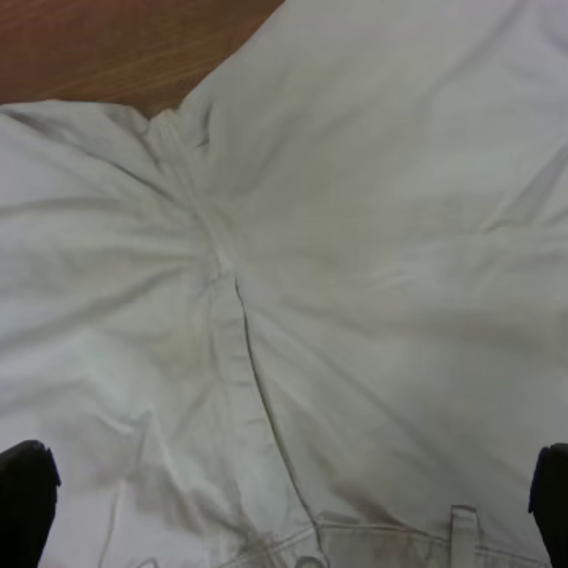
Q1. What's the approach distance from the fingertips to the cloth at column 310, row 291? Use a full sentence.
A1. Along the tool axis, the cloth at column 310, row 291 sits beyond the tool tip by 21.6 cm.

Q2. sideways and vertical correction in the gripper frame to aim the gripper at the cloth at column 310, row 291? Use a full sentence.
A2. Aligning the claw with the cloth at column 310, row 291 in the gripper's frame takes 0.9 cm to the right and 6.6 cm down.

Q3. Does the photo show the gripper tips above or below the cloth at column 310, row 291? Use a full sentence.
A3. The gripper tips appear below the cloth at column 310, row 291 in the photo.

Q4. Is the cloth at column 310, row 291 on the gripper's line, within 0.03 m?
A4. No

